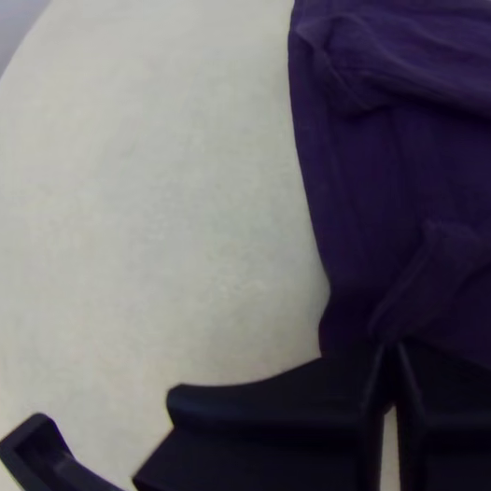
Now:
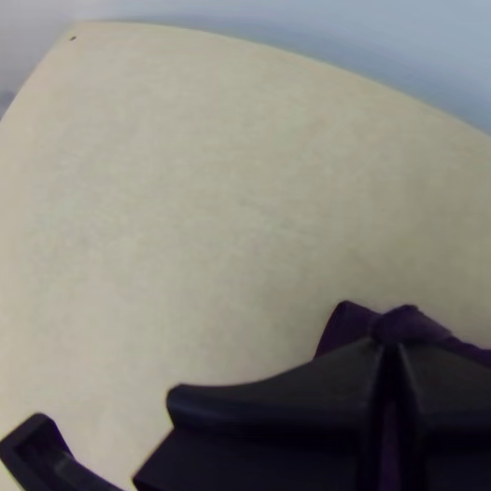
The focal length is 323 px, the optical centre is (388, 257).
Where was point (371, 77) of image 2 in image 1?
out of view
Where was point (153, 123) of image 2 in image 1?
out of view
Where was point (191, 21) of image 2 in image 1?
out of view
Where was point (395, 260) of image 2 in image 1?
out of view
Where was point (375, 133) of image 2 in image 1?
out of view
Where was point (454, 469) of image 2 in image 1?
on the gripper
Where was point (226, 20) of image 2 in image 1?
out of view
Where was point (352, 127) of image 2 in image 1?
out of view
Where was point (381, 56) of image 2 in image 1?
out of view
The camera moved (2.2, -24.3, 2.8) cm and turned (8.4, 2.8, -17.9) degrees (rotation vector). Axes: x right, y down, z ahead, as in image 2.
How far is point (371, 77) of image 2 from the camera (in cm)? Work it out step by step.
Same point in image 1: out of view, so can't triangulate
Estimated depth ≈ 26.3 cm
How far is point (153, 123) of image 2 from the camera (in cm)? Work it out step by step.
Same point in image 1: out of view, so can't triangulate
Estimated depth ≈ 16.3 cm
